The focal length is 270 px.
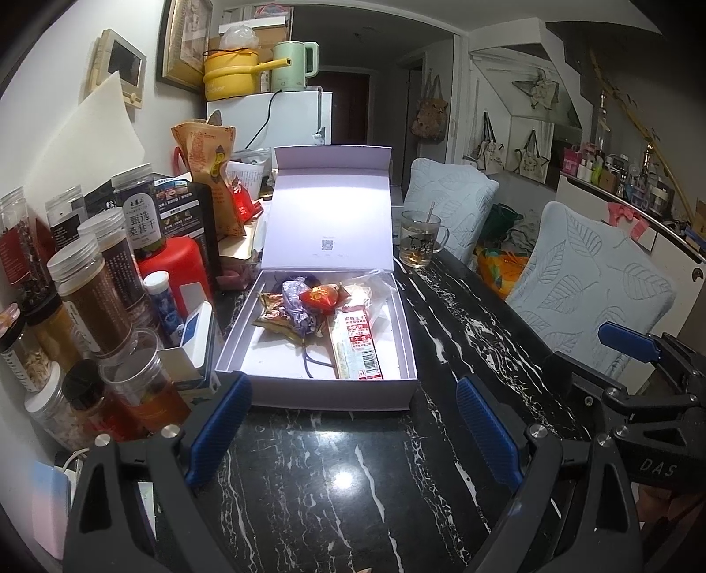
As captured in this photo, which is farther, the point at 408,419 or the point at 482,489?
the point at 408,419

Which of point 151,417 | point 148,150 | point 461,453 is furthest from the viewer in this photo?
point 148,150

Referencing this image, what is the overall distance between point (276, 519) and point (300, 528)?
25 millimetres

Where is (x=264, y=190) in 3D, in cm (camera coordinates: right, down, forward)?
(-22.7, -28.3, 64.4)

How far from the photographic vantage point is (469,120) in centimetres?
161.9

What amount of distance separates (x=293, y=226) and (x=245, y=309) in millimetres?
177

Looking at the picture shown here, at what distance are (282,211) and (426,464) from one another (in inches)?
17.93

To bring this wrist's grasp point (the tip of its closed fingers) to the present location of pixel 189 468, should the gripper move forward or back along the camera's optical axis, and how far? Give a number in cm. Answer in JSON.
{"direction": "back", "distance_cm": 7.3}

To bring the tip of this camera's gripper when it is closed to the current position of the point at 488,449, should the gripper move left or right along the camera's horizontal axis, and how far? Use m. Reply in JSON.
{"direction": "right", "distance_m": 0.050}

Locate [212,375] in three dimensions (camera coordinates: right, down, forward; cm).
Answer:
(-15.2, 8.5, 25.9)

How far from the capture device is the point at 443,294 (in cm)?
50.4

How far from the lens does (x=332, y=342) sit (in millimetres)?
343

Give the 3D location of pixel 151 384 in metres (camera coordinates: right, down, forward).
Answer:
(-0.195, 0.084, 0.201)

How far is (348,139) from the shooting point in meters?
3.464

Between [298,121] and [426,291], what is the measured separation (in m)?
0.870

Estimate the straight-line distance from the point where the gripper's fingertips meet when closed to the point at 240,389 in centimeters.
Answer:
5.4

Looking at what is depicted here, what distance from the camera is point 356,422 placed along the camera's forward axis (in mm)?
284

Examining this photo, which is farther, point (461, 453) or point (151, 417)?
point (461, 453)

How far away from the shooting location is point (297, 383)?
0.878ft

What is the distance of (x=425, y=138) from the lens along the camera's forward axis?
85.13 inches

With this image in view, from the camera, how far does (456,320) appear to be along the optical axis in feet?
1.441

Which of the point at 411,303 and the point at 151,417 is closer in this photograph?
the point at 151,417

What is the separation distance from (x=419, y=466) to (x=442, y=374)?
13.9cm

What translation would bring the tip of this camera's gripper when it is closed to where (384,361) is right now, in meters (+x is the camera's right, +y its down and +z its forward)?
(0.045, 0.051, 0.229)

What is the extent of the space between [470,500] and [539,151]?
2.831m

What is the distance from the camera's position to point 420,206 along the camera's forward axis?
94.7 cm

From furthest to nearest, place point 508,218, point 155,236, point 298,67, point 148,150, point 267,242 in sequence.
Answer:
point 508,218, point 298,67, point 148,150, point 267,242, point 155,236
